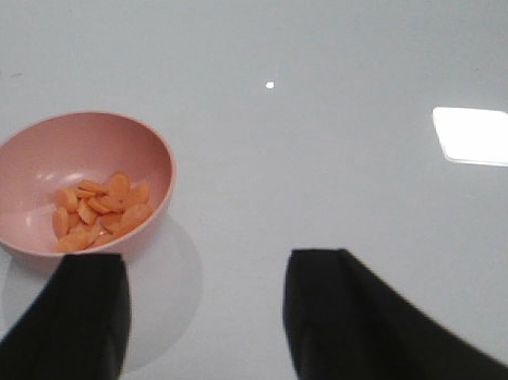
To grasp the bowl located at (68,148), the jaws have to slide left.
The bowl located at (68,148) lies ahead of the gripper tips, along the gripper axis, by 288 millimeters.
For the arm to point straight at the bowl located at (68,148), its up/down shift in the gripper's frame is 78 millimeters down.
